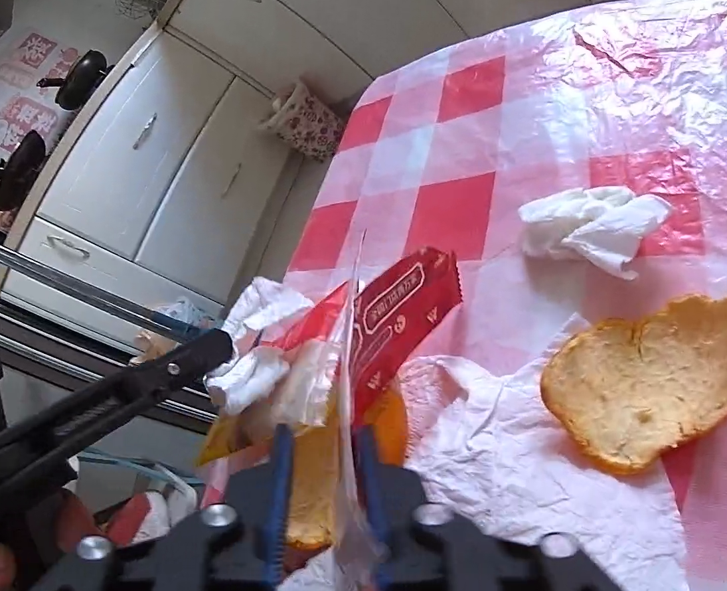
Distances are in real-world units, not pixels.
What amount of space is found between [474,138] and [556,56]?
0.09 meters

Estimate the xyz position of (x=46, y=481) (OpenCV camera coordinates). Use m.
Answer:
(-0.101, 0.057, 0.091)

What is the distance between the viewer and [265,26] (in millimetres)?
1056

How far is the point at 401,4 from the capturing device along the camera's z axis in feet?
2.97

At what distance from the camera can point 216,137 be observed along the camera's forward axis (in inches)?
48.15

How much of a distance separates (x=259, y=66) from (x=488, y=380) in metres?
1.42

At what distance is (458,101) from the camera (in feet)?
0.89

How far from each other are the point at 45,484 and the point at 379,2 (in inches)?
47.64

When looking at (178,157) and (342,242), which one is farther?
(178,157)

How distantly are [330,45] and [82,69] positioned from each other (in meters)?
0.89

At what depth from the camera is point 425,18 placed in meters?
0.93

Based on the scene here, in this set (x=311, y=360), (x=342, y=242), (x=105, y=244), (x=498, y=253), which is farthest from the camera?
(x=105, y=244)

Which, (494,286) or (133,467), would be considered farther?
(133,467)

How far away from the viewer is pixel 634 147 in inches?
6.40

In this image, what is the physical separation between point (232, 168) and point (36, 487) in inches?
51.74

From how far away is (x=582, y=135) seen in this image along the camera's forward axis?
187mm

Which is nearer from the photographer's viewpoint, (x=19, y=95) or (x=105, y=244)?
(x=105, y=244)

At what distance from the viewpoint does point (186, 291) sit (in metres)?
1.14

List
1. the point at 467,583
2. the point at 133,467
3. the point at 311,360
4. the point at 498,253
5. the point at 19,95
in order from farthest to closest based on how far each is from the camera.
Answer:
the point at 19,95 > the point at 133,467 > the point at 498,253 > the point at 311,360 > the point at 467,583

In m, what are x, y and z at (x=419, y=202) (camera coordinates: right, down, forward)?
(0.036, -0.060, 0.254)

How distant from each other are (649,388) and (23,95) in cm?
202.0

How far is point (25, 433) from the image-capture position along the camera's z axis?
8.8 cm

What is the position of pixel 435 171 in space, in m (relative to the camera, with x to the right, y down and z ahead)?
(0.048, -0.081, 0.256)
